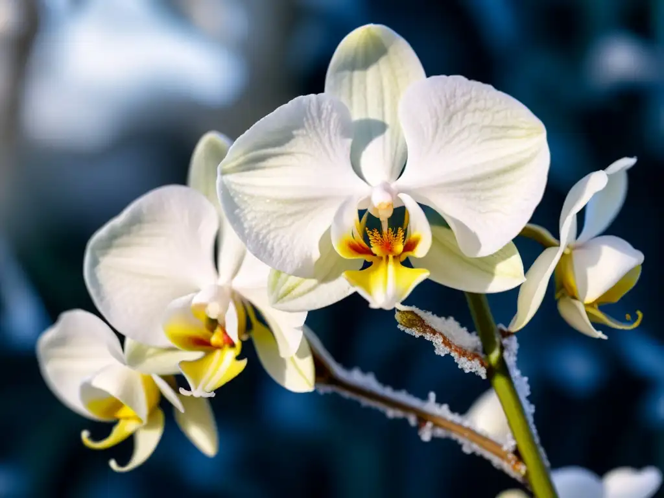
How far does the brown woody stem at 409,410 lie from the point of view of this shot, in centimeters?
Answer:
~27.9 cm
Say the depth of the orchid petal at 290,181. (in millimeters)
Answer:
~254 mm
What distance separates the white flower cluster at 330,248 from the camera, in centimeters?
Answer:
~25.7 cm
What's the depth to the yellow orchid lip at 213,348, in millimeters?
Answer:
~274 mm
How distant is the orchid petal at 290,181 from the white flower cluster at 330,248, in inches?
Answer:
~0.9 in
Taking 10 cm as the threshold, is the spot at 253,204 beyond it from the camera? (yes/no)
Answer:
yes
